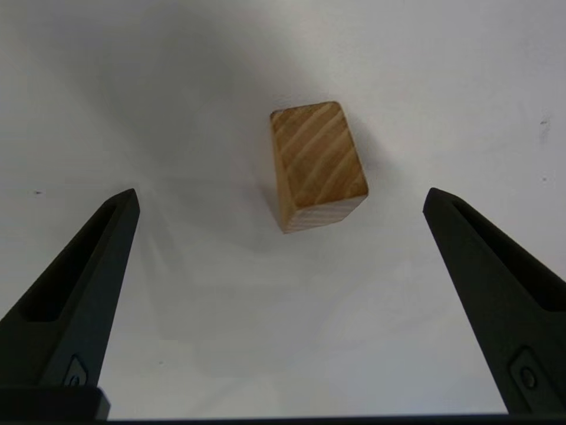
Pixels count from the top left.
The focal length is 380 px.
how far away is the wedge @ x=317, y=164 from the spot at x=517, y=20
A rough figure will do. 89 millimetres
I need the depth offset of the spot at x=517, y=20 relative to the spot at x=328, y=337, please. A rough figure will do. -52 millimetres
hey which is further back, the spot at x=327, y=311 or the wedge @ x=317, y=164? the spot at x=327, y=311
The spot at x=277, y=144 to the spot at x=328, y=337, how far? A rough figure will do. 108 millimetres
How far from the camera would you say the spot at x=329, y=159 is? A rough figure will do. 128 millimetres
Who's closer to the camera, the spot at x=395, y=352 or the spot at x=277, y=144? the spot at x=277, y=144
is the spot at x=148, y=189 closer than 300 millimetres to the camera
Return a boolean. true
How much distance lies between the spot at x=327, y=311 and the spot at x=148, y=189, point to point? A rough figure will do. 101 millimetres
